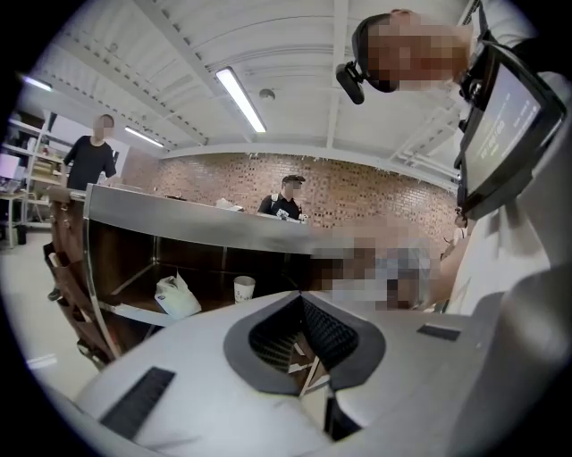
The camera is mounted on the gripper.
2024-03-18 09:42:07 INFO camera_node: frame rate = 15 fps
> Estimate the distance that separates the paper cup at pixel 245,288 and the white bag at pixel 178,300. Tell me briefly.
About 20cm apart.
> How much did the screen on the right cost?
I can't tell the screen's price from the photo.
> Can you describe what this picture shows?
A fisheye view over a grey device with black gripper parts shows a room with a long counter, a brick-patterned wall, ceiling lights, a screen on the right and several people with blurred faces.
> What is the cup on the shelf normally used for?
It is normally used for holding a drink.
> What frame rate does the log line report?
The log line reports a frame rate of 15 fps.
